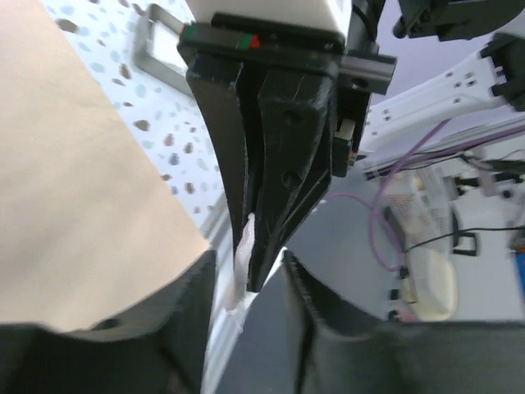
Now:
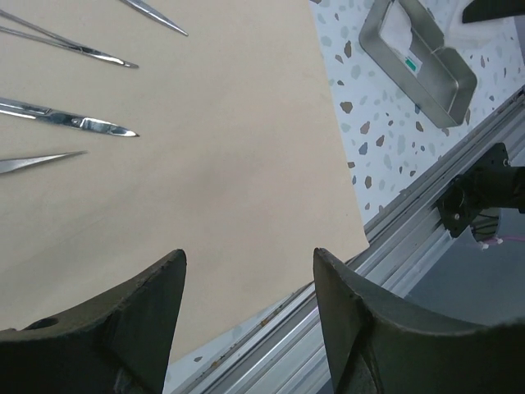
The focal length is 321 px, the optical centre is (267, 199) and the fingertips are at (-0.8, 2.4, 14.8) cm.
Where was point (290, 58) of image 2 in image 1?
[61, 91]
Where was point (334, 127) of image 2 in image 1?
[135, 147]
